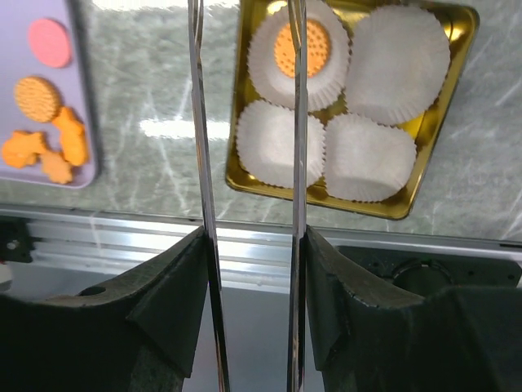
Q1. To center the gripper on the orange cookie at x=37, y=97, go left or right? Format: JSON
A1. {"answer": "left"}

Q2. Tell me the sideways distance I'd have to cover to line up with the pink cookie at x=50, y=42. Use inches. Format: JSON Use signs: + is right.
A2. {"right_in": -8.4}

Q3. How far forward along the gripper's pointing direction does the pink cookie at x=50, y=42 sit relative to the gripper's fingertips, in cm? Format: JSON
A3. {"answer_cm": 23.5}

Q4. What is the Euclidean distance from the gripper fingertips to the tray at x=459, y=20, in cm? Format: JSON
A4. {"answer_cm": 23.1}

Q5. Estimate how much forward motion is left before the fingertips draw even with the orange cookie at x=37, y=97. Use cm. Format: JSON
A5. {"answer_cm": 21.1}

